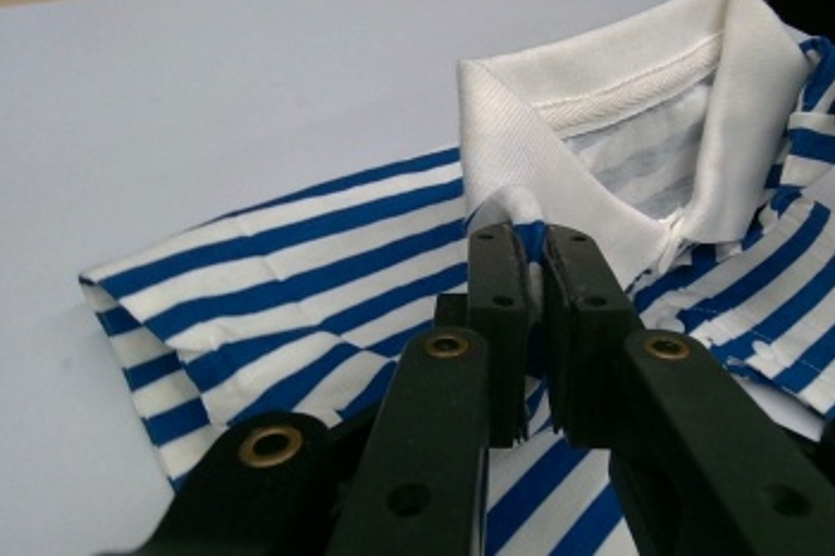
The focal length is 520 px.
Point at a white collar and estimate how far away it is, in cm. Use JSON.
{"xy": [545, 91], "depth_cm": 13.0}
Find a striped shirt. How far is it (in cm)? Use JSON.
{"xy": [263, 311], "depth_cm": 16.0}
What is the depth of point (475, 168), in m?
0.12
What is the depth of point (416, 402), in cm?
6.3
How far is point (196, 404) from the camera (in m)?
0.14
